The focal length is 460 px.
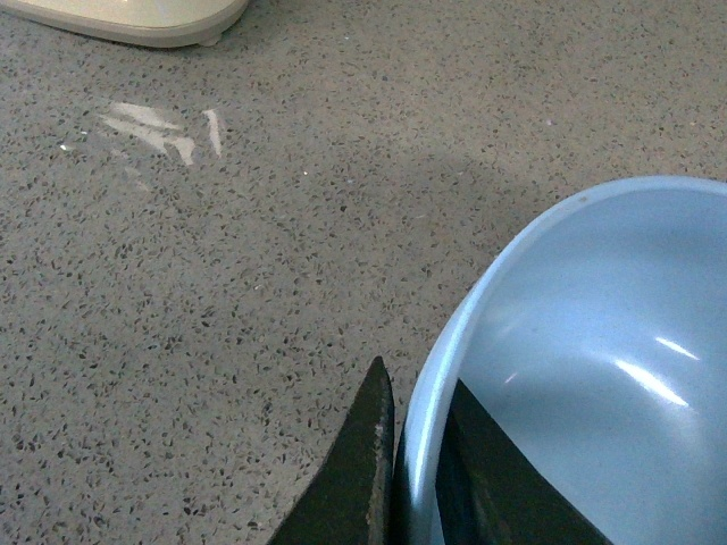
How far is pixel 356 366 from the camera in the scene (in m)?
0.17

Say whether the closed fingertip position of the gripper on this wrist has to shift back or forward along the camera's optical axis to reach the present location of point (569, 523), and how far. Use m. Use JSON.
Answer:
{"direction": "back", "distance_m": 0.044}

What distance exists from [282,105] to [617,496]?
201 millimetres

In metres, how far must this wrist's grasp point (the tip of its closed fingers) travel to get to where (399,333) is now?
0.07

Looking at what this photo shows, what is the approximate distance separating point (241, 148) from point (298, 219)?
4.5cm

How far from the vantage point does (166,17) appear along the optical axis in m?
0.19

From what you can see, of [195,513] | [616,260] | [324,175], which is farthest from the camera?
[324,175]

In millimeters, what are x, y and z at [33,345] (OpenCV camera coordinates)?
(-120, 24, 163)

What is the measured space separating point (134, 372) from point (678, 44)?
325 millimetres

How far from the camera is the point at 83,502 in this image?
0.15m

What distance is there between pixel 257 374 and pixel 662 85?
0.26 m

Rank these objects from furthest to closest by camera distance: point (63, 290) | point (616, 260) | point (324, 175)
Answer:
point (324, 175) → point (63, 290) → point (616, 260)

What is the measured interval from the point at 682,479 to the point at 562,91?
0.19 meters

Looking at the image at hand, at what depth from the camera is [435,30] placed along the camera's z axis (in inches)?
9.56

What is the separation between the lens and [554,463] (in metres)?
0.12

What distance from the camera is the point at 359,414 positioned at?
0.08 metres

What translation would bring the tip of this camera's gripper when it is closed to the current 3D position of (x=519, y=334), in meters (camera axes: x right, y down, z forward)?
(0.035, -0.006, 0.024)

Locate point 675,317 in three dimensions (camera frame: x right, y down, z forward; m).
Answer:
(0.089, 0.011, 0.129)

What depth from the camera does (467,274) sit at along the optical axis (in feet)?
0.62

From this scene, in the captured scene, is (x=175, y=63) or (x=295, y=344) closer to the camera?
(x=295, y=344)

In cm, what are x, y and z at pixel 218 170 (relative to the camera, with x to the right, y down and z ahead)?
(-6.3, -4.7, 19.8)

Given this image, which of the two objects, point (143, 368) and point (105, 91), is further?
point (105, 91)

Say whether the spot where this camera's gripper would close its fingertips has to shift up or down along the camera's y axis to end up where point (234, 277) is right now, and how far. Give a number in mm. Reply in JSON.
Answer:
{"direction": "up", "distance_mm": 22}

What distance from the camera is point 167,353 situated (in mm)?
166

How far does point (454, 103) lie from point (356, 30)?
68 millimetres

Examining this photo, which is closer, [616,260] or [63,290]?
[616,260]

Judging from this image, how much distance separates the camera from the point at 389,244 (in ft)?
0.62
